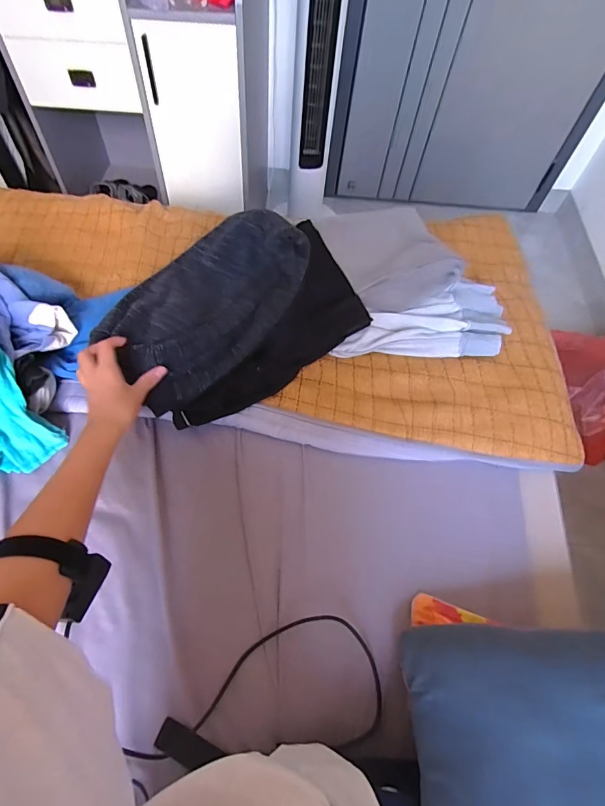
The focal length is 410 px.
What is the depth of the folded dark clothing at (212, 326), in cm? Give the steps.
Endpoints: (124, 377), (299, 229)
True span ≈ 37.7 cm
Span in pixels = √((299 − 124)² + (377 − 229)²) = 229 px
Depth = focal length × true span ÷ span in pixels = 410 × 37.7 ÷ 229 = 67.5 cm
